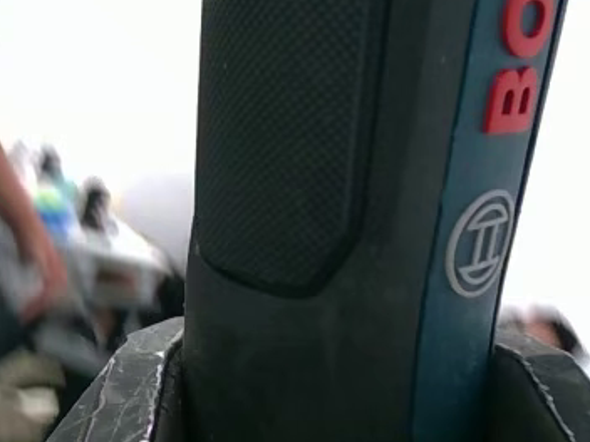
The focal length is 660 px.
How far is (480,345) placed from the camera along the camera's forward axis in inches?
2.80

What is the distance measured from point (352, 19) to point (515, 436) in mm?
49

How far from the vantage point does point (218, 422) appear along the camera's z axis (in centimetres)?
7.3

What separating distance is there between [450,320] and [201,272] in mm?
27

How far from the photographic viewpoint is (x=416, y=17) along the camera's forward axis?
2.25 inches

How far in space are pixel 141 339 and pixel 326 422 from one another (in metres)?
0.029

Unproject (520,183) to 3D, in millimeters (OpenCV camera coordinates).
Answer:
(23, -4, 67)

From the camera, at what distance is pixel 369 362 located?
0.214 ft

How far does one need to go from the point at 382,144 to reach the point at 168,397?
0.119 feet

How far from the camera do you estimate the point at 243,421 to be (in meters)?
0.070

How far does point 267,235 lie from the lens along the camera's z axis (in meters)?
0.064

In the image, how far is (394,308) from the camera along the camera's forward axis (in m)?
0.064

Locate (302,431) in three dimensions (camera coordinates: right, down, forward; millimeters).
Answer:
(1, 22, 68)

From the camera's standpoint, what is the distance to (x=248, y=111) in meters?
0.063

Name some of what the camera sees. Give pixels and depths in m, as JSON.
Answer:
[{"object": "screwdriver", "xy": [366, 203], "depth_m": 0.061}]
